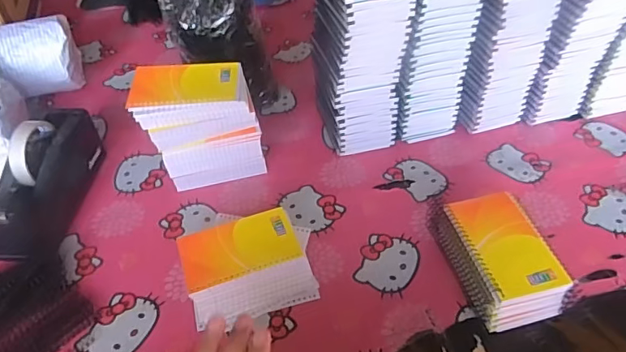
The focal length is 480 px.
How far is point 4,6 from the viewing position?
0.867m

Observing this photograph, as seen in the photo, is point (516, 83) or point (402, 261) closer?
point (402, 261)

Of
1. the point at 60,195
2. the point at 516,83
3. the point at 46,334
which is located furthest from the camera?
the point at 516,83

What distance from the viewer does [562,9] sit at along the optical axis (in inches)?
24.89

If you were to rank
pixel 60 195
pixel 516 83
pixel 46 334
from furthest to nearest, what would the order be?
pixel 516 83, pixel 60 195, pixel 46 334

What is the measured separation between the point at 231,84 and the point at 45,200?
0.896 ft

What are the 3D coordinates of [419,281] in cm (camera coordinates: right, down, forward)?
(12.8, 12.6, 58.1)

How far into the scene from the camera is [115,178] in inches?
28.06

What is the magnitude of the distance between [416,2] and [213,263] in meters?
0.392

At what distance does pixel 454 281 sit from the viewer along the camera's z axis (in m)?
0.579

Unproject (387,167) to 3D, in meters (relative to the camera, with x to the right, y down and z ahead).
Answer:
(0.111, -0.013, 0.718)

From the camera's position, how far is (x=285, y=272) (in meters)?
0.545

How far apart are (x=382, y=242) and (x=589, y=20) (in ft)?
1.330

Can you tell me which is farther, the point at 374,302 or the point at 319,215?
the point at 319,215

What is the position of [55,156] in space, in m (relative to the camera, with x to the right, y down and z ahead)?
(-0.333, -0.026, 0.621)

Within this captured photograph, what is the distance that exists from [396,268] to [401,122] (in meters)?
0.234

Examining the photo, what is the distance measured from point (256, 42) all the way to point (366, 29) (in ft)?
0.713

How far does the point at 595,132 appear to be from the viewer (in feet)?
2.532

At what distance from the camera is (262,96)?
32.17 inches

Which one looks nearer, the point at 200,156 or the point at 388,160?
the point at 200,156

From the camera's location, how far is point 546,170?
70.9 cm

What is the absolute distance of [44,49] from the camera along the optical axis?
79.3 centimetres

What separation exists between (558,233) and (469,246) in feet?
0.604
